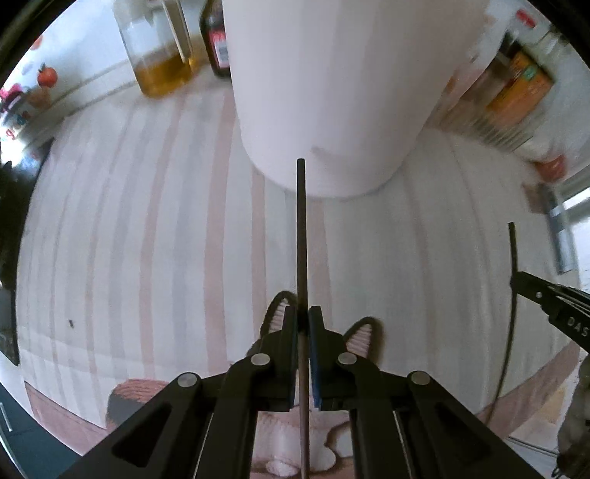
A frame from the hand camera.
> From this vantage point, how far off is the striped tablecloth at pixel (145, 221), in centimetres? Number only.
17.3
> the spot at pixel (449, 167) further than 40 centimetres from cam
No
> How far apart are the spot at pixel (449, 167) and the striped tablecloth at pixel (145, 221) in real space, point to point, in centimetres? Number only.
29.9
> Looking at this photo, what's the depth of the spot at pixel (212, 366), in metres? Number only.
0.146
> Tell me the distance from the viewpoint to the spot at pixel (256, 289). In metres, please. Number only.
0.163
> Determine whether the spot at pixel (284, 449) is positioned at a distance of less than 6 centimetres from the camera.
No
